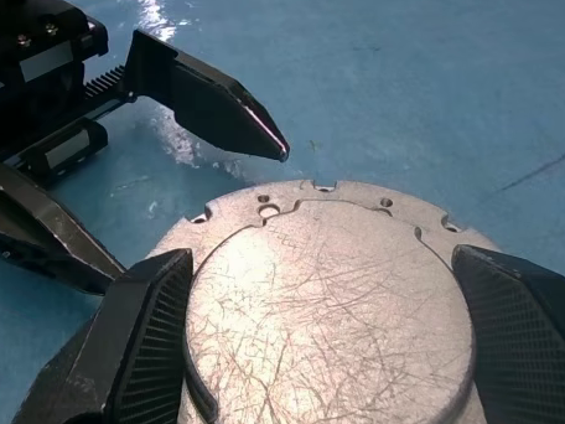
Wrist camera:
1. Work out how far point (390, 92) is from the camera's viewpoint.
Roughly 23.1 cm.
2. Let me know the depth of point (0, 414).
Approximately 12.5 cm.
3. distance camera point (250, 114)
Looks like 16.6 cm.
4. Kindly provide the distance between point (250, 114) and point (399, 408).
I get 11.2 cm.
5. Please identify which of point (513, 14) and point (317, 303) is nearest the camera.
Point (317, 303) is closer to the camera.
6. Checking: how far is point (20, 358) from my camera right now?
13.6 cm from the camera.
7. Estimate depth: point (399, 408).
That's 7.9 cm.
